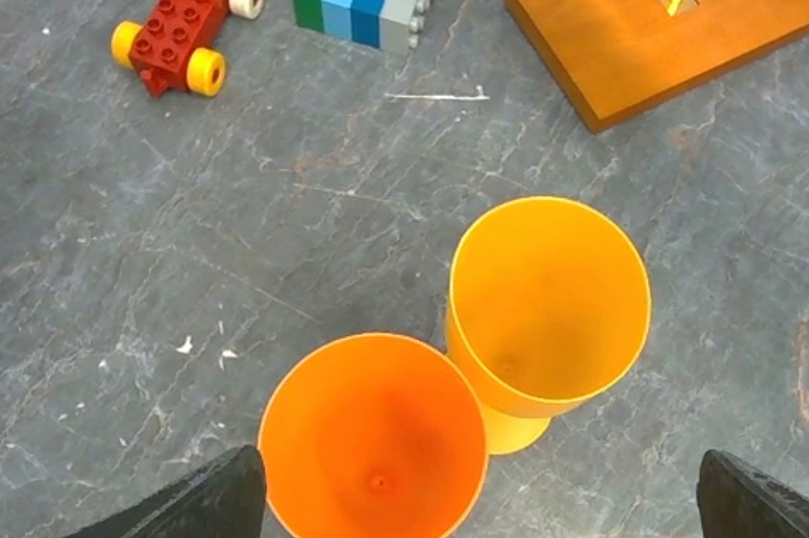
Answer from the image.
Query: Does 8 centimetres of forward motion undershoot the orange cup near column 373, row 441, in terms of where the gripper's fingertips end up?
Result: yes
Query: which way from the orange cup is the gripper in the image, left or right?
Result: right
